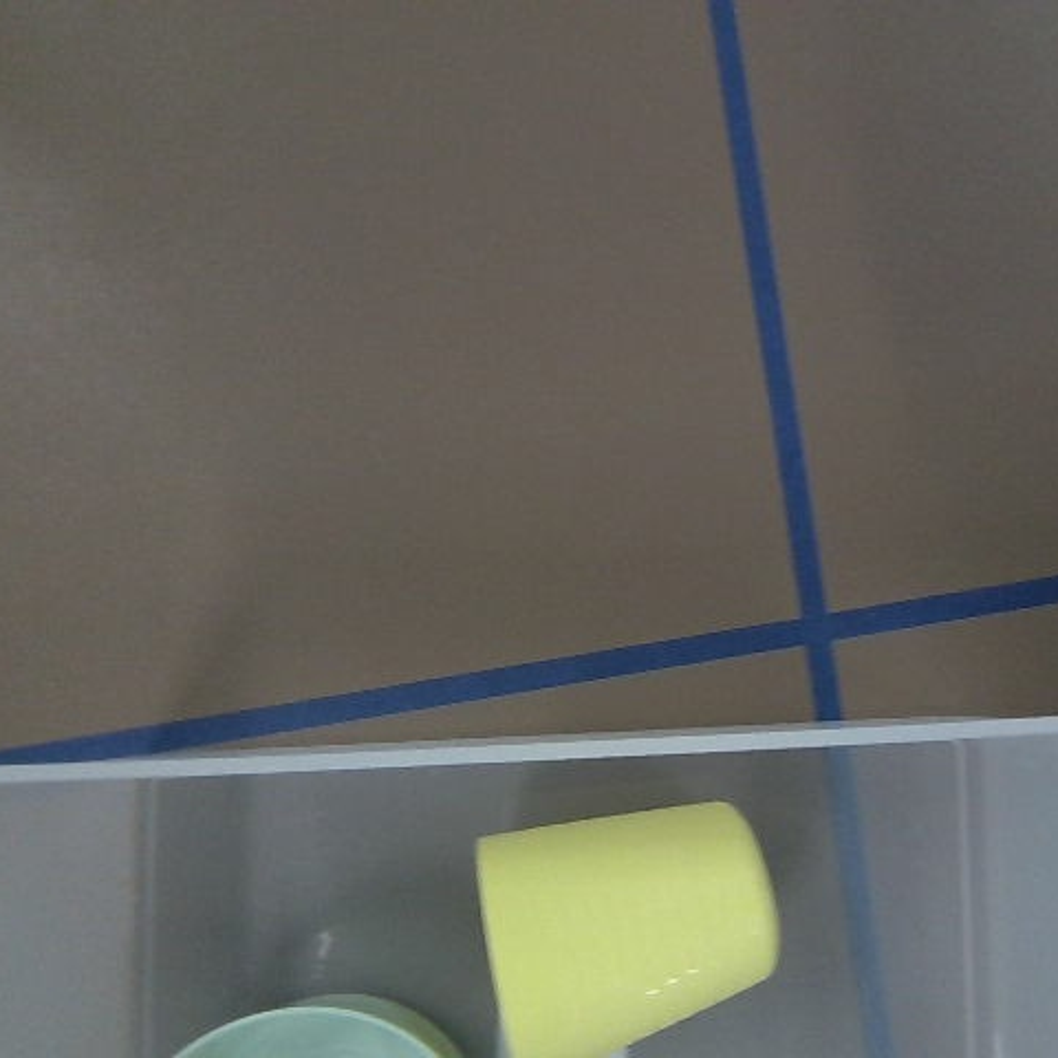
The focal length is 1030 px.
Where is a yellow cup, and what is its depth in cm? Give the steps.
Position in the image: (633, 920)
Edge pixels: (489, 955), (774, 908)
Apparent size = √((774 − 489)² + (955 − 908)²) = 289 px
True size ≈ 8.4 cm
Distance = focal length × true size / apparent size = 1030 × 8.4 / 289 = 29.9 cm
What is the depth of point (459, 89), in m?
0.386
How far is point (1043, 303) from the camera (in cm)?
38.9
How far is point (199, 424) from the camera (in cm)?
37.1
